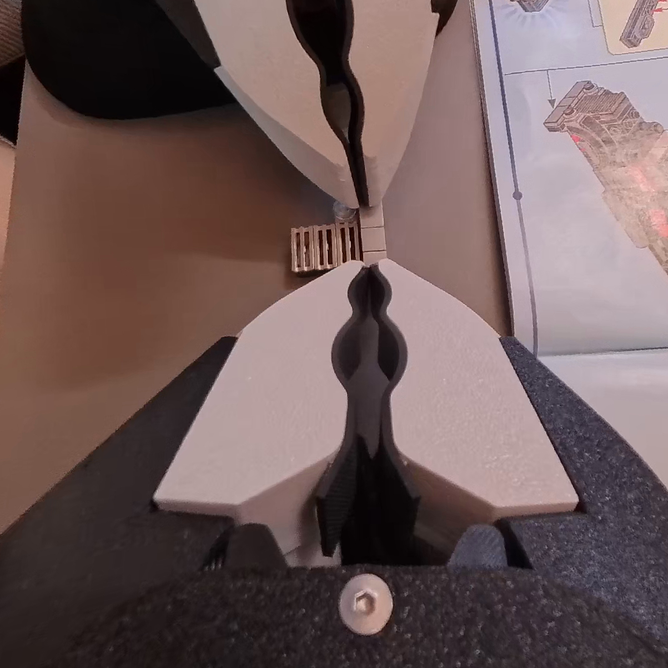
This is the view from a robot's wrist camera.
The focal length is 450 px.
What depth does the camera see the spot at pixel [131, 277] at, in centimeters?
~17.9 cm.
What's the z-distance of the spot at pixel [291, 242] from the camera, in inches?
~6.1 in.
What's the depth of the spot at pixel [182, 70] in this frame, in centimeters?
~17.0 cm.
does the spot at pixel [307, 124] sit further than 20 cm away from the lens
No.
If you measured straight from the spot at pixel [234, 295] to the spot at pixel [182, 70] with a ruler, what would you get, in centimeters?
~9.0 cm.
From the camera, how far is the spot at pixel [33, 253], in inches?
~7.5 in.
